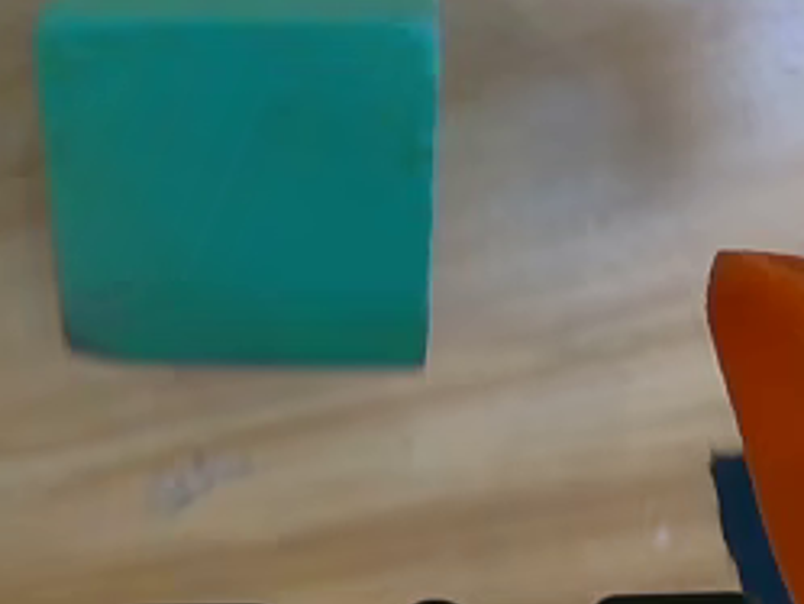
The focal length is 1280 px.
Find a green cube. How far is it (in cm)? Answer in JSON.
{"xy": [237, 82], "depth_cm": 12.5}
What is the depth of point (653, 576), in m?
0.199
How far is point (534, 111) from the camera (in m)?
0.167
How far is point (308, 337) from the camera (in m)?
0.138
